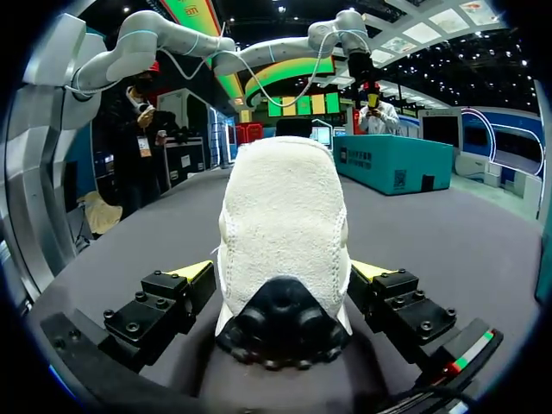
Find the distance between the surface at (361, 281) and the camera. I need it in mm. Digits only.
78
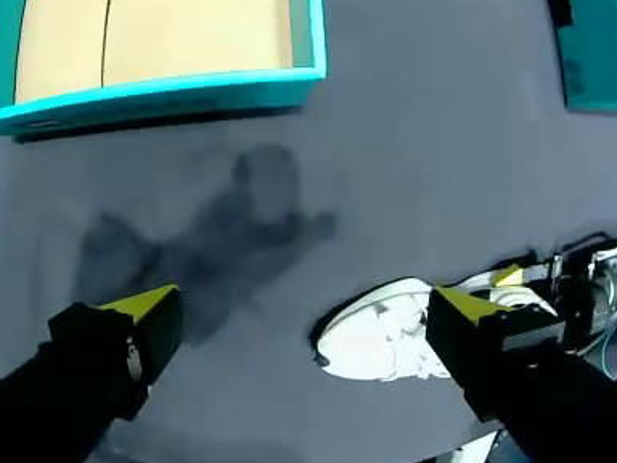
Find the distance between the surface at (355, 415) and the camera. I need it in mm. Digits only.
450
